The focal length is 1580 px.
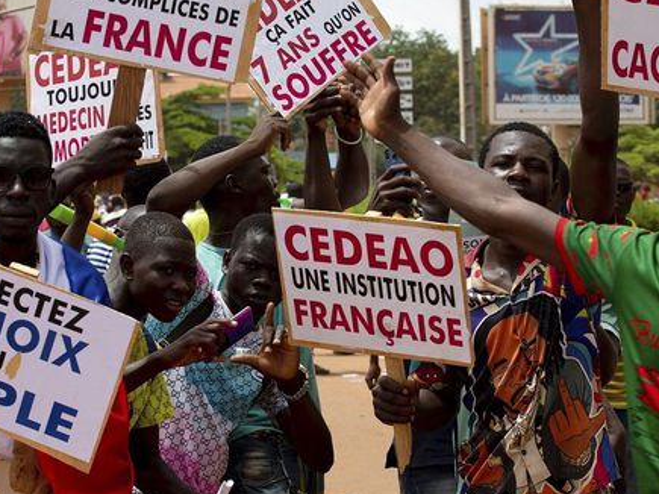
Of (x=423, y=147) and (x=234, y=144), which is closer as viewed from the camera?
(x=423, y=147)

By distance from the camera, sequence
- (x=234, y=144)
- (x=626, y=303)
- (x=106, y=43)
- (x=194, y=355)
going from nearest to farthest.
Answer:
(x=626, y=303) < (x=194, y=355) < (x=106, y=43) < (x=234, y=144)

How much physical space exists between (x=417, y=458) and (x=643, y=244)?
2.07m

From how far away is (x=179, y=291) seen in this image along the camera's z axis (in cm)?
515

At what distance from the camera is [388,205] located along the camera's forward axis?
5210 millimetres

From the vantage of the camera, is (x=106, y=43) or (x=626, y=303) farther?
(x=106, y=43)

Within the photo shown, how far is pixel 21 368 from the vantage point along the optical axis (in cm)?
415

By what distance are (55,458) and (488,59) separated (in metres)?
30.7

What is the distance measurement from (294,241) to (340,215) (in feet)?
0.58

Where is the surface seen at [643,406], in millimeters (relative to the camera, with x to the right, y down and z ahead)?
(735, 374, 3718)

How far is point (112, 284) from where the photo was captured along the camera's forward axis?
5350 millimetres

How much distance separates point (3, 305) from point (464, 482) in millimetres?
1518

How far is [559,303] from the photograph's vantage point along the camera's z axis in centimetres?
481

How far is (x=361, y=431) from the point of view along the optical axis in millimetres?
13186

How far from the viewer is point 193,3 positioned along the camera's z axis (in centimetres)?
552

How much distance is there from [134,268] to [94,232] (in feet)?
4.72

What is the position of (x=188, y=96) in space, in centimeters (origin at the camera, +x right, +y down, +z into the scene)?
(-597, -639, 6685)

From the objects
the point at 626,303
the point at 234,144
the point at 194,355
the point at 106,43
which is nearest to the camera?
the point at 626,303

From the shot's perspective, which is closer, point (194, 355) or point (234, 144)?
point (194, 355)

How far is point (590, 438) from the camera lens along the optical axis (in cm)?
476

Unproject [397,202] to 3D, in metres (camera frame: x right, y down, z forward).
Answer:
(0.22, -0.15, 5.20)

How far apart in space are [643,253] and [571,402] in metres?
1.15

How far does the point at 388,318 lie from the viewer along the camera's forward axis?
4.62 m
